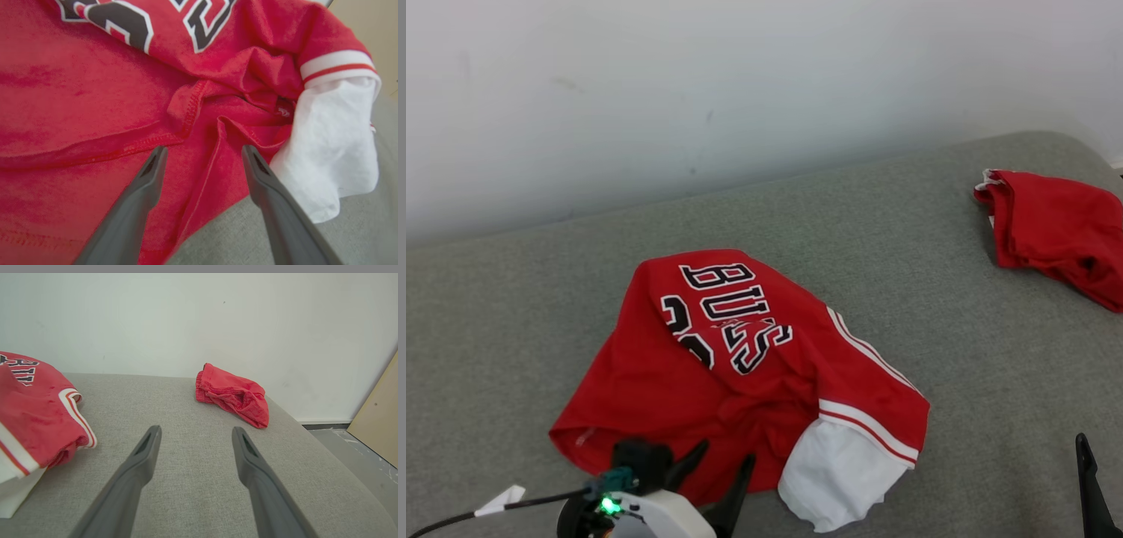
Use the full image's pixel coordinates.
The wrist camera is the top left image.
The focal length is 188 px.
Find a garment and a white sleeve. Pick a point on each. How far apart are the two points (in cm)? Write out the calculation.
Garment: at (51, 97), depth ≈ 10.5 cm
White sleeve: at (333, 143), depth ≈ 10.4 cm
Difference across the image ≈ 16.4 cm
Depth difference = 10.5 − 10.4 = 0.1 cm
Distance = √(difference across the image² + depth difference²) = √(16.4² + 0.1²) = 16.4 cm
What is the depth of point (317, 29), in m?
0.115
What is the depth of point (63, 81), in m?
0.110
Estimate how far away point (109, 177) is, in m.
0.106
